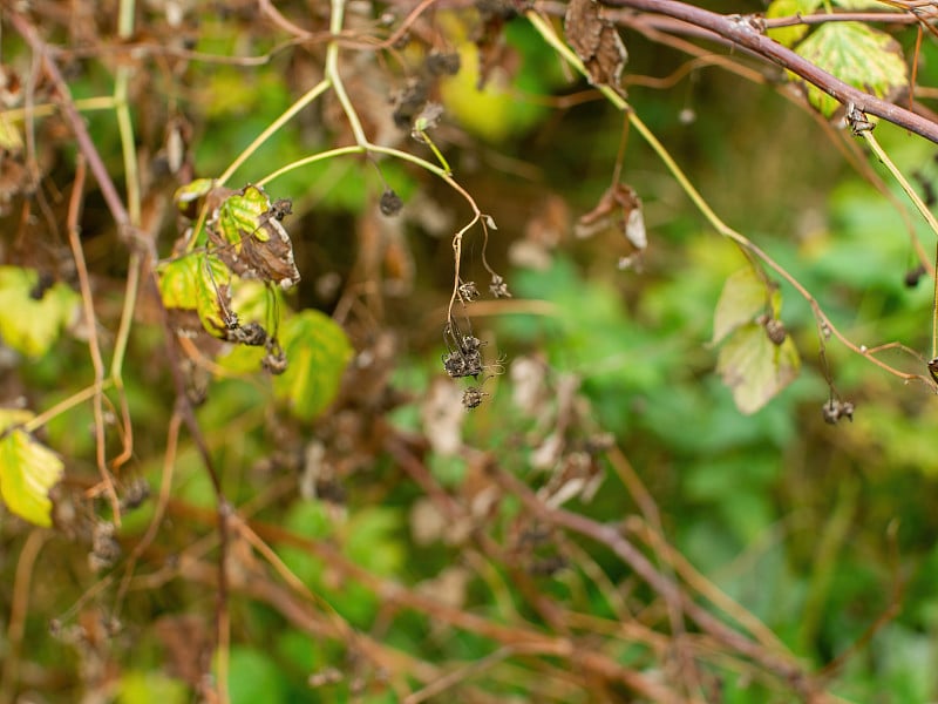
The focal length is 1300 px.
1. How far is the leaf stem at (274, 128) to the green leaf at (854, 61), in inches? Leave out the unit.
7.8
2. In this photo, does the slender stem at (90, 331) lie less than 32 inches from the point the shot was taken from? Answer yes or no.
Yes
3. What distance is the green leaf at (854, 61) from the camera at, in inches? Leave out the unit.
17.3
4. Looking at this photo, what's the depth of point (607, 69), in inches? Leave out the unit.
17.6
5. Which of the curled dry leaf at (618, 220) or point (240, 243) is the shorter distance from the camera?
point (240, 243)
